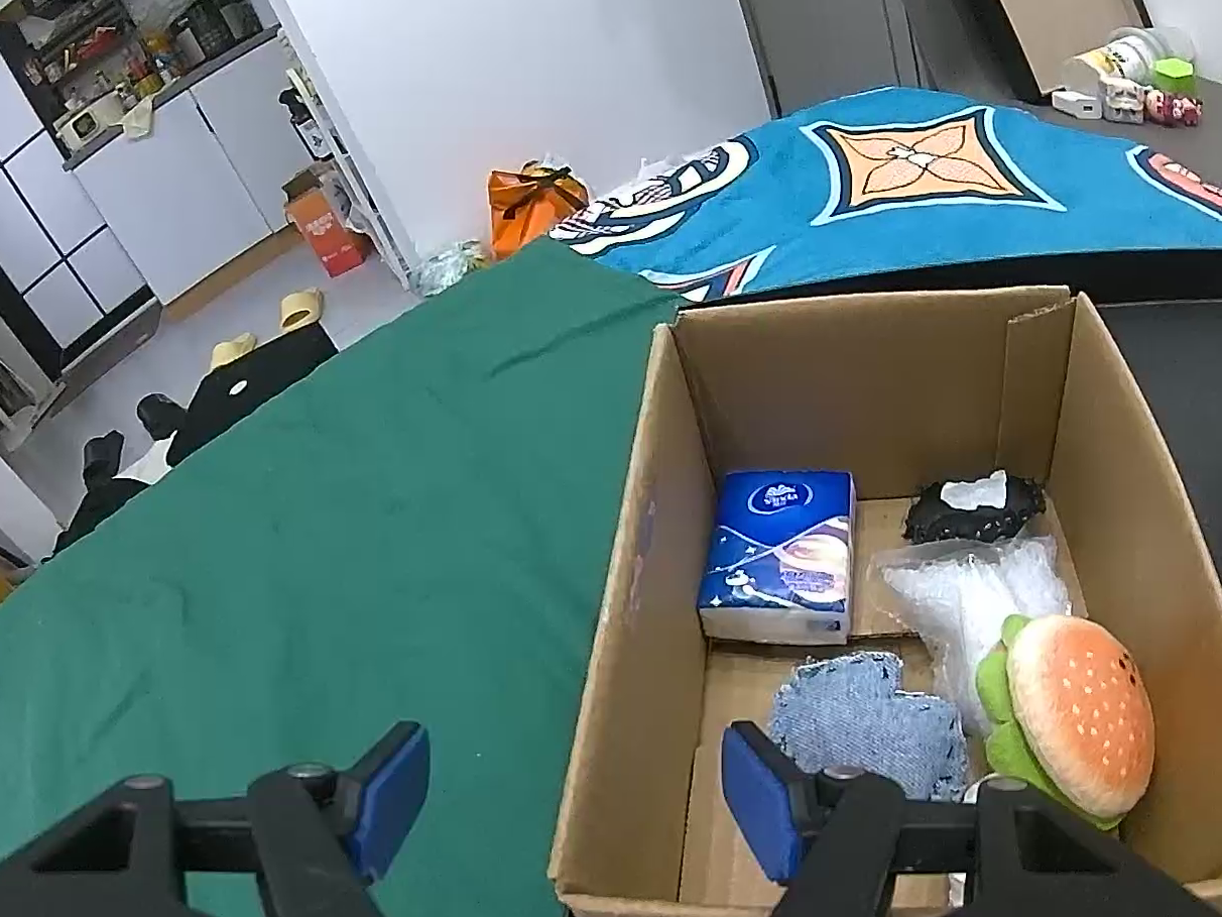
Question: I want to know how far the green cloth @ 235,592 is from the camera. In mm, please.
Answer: about 435 millimetres

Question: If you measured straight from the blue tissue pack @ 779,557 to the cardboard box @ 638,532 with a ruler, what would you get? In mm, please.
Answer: about 78 millimetres

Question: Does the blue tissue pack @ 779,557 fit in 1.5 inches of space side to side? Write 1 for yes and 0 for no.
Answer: 0

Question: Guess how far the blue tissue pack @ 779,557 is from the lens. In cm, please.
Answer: about 25.4 centimetres

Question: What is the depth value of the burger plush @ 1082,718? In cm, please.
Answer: about 14.9 centimetres

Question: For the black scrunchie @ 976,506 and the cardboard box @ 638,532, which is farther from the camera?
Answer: the black scrunchie

